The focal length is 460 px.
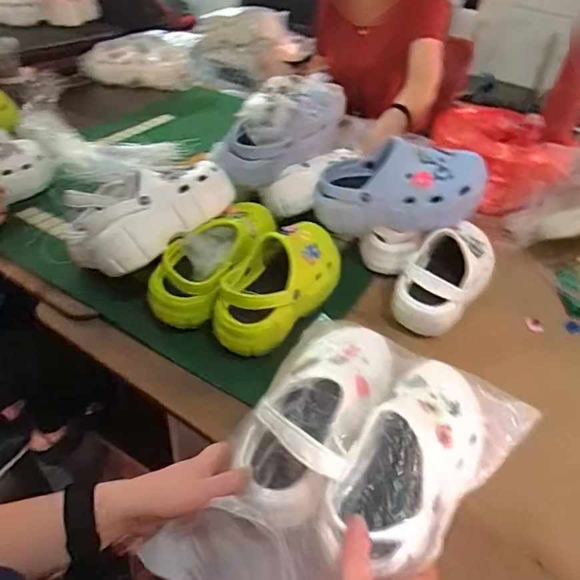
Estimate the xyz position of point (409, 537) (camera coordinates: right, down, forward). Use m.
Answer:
(0.105, 0.217, 0.403)

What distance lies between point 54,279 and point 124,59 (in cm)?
85.8

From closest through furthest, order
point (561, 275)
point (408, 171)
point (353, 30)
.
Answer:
point (408, 171) < point (561, 275) < point (353, 30)

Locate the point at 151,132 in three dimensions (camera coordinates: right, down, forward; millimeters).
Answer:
(-336, -383, 1118)

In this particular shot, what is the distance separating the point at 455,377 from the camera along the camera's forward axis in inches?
20.12

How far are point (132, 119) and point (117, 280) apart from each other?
0.624 m

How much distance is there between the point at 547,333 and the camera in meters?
0.678

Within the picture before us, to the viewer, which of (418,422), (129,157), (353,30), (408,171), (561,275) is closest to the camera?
(418,422)

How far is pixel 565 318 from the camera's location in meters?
0.697

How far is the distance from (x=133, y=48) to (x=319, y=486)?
4.218ft

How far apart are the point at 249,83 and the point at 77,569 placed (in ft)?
4.588

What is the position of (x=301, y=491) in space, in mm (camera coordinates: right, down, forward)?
(11, 189, 433)

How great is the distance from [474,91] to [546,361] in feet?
6.177

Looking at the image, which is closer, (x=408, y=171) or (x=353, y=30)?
(x=408, y=171)

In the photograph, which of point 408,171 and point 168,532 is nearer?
point 168,532

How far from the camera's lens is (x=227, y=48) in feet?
5.094

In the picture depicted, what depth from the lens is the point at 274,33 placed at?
160.4cm

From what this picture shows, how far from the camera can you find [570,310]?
70.3cm

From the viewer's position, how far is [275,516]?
0.439 m

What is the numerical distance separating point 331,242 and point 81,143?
0.637 m

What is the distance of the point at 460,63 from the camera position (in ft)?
4.431

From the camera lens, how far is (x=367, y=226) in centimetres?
71.5

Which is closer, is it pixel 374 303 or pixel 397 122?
pixel 374 303
